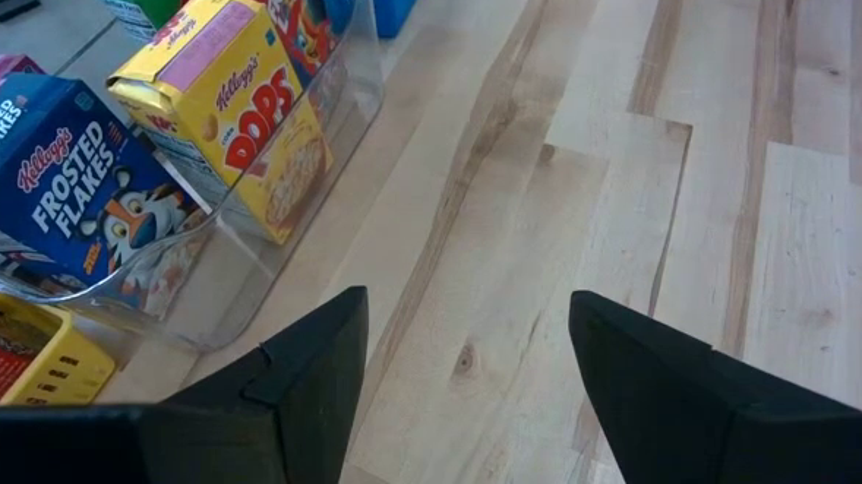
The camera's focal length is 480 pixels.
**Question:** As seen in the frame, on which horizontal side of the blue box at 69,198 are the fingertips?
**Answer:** Right

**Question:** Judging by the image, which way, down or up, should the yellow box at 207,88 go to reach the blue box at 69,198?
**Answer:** Down

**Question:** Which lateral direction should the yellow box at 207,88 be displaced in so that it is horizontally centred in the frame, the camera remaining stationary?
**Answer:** Right

